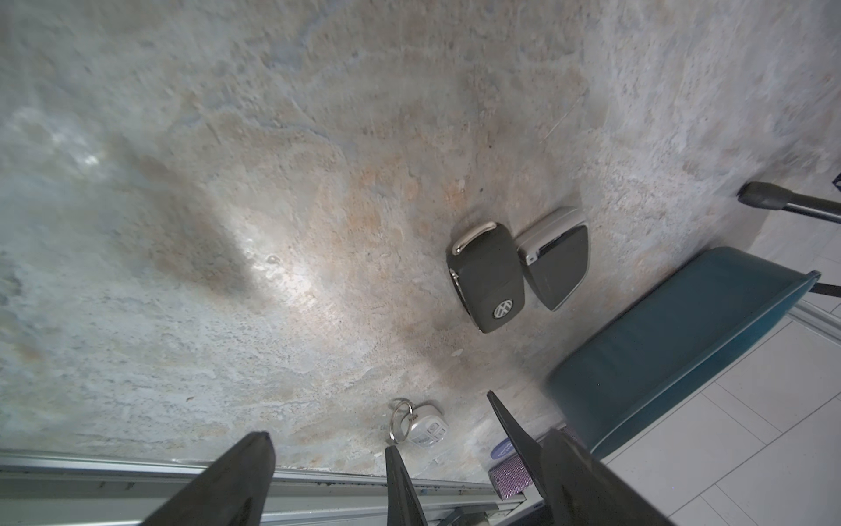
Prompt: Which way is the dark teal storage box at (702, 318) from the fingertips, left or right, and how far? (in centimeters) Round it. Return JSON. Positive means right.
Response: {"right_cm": 25}

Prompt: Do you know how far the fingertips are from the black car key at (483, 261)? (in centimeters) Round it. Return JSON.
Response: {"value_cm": 8}

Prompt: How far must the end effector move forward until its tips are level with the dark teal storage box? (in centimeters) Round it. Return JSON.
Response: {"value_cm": 14}

